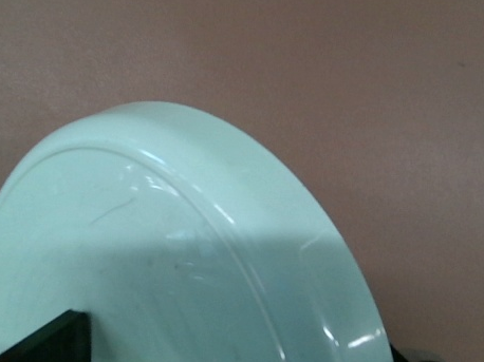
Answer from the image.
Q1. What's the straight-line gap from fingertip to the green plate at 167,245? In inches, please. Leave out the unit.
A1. 2.8

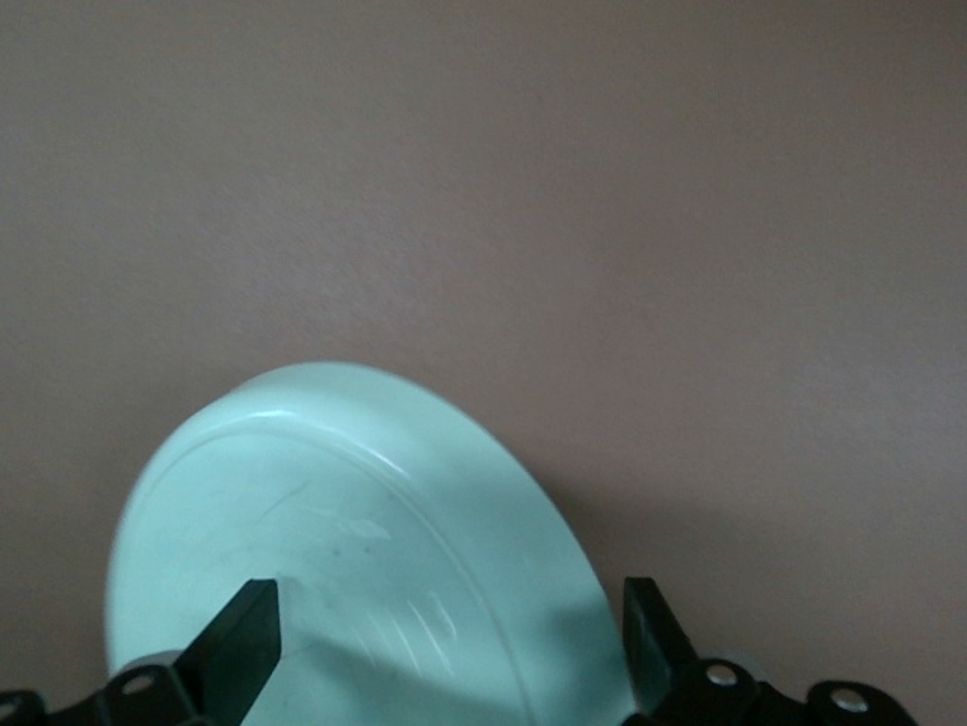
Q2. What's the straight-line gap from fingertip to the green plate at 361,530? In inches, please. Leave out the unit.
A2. 1.4

